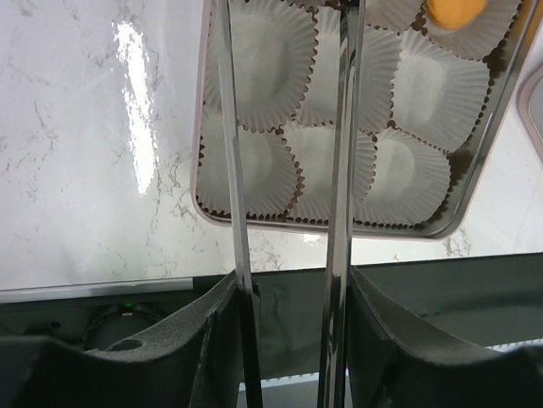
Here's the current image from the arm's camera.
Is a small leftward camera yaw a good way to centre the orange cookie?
No.

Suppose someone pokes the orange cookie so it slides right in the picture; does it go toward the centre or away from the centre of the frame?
Away from the centre.

